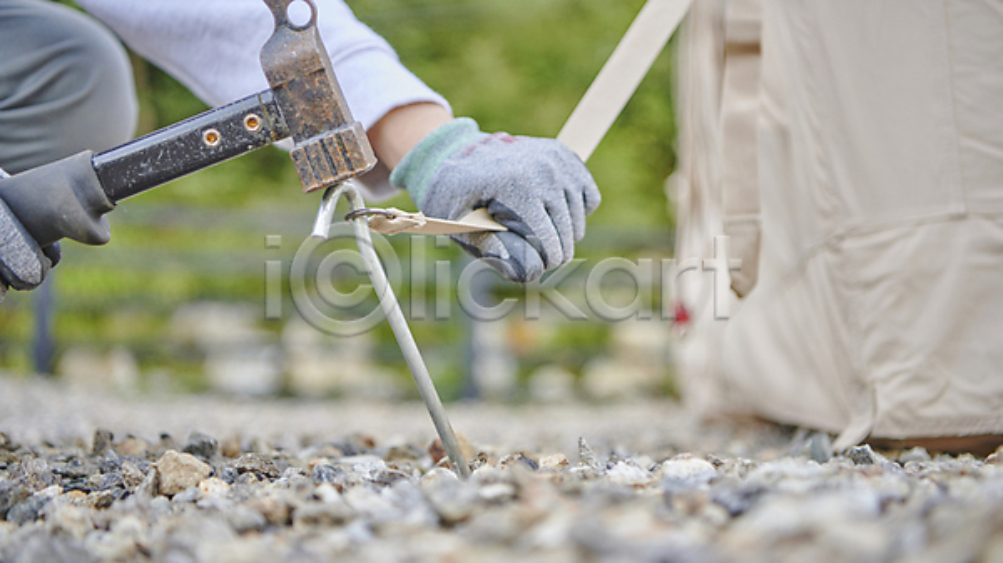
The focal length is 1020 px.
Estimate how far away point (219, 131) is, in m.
0.603
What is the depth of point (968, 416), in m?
0.713
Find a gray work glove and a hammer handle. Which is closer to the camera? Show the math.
Gray work glove: at (505, 191), depth ≈ 66.3 cm
Hammer handle: at (189, 146), depth ≈ 60.1 cm
Depths: 60.1 < 66.3
Answer: hammer handle
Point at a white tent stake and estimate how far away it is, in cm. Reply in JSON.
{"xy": [390, 314], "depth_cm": 59.2}
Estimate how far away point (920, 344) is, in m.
0.727
